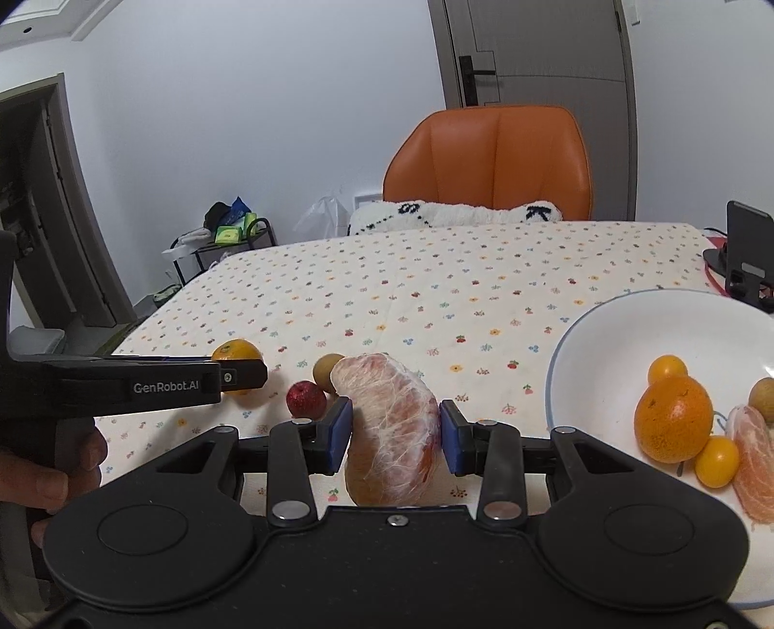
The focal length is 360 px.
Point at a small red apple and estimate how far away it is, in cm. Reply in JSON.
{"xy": [305, 398], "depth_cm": 20.3}
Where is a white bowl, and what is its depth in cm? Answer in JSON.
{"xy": [611, 383], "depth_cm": 17.3}
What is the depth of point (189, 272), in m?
1.96
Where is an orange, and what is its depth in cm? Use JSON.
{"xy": [673, 415], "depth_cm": 11.7}
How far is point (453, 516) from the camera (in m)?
0.06
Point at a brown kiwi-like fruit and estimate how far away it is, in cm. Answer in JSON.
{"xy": [320, 372], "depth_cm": 21.5}
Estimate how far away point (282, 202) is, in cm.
176.1
